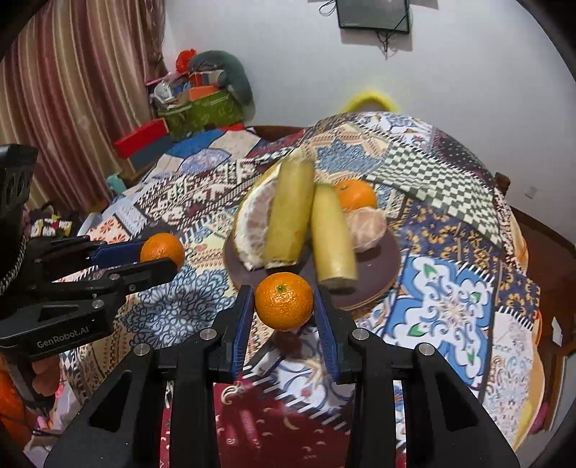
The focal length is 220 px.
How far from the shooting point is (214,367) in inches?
2.54

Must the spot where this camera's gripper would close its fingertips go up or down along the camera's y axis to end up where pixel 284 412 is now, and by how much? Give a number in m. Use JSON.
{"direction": "down", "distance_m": 0.091}

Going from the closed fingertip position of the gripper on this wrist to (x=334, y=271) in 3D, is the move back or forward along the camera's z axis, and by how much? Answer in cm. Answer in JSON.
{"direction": "forward", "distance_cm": 4.9}

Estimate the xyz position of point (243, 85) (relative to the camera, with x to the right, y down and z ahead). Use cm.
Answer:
(-27.2, -108.9, 129.7)

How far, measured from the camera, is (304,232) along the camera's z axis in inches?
8.20

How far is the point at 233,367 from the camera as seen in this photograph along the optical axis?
6.6 cm

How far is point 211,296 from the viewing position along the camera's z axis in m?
0.217

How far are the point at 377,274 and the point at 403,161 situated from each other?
1.023 ft

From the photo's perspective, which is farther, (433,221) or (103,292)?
(433,221)

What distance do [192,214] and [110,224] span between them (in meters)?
0.227

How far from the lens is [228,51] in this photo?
1193 mm

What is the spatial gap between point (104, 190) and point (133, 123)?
0.571 meters

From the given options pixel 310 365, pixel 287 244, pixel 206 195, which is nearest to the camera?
pixel 310 365

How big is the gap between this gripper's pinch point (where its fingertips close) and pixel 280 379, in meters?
0.075

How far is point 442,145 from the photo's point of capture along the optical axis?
0.390 m

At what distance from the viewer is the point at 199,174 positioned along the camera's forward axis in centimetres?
37.8

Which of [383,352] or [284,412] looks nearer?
[383,352]

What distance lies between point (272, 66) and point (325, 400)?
166.1 cm

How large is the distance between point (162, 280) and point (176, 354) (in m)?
0.077

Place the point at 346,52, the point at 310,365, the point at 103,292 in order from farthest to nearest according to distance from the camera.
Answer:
the point at 346,52 > the point at 310,365 > the point at 103,292

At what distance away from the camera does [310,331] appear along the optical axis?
0.179 m

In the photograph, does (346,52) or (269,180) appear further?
(346,52)

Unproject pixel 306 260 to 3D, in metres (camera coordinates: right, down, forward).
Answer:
(0.026, 0.022, 0.233)

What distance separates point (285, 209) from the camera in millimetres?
204

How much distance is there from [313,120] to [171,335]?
152.8cm

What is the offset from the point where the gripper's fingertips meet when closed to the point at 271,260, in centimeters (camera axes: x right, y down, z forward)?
(-1.1, -1.6, 7.9)

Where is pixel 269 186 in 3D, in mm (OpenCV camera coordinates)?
(-12, -54, 229)
